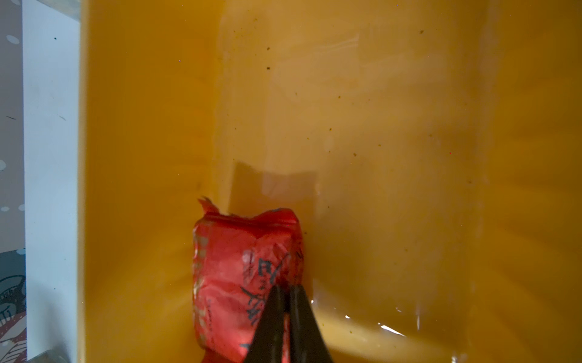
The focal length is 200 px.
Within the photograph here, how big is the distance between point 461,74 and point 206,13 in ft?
0.43

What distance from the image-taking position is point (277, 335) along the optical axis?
0.07 meters

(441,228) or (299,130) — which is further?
(299,130)

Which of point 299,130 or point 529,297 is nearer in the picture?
point 529,297

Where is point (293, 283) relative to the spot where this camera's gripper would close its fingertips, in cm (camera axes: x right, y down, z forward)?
(0.3, -0.4, 0.1)

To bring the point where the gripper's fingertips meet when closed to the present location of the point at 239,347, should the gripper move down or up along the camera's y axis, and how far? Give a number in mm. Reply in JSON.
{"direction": "down", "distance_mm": 22}

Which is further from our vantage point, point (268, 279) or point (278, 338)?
point (268, 279)

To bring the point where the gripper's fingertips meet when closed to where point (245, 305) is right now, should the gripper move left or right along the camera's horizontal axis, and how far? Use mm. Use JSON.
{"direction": "left", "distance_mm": 19}

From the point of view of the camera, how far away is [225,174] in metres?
0.13

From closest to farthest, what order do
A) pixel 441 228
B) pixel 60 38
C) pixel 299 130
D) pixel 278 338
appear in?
pixel 278 338 < pixel 441 228 < pixel 299 130 < pixel 60 38

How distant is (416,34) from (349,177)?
0.06 meters

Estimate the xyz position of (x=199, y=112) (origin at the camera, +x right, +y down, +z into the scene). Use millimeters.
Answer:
(-52, -36, 121)

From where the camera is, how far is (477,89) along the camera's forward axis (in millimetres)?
81

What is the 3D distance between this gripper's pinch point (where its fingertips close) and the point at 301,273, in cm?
1.4

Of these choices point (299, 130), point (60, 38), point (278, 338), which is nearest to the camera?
point (278, 338)

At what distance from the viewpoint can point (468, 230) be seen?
0.08 m

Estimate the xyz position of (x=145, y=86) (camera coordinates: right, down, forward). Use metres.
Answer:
(-0.066, -0.039, 0.094)

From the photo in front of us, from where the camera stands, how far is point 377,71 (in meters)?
0.10

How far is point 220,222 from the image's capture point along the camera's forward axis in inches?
4.01

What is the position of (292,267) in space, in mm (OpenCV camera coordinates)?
(2, 38, 93)

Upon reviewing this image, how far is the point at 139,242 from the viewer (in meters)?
0.10

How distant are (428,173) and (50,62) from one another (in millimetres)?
363

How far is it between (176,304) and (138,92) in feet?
0.34

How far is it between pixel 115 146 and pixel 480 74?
0.495 feet

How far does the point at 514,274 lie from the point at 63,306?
367mm

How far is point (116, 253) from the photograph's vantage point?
8.9cm

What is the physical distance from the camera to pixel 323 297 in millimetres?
106
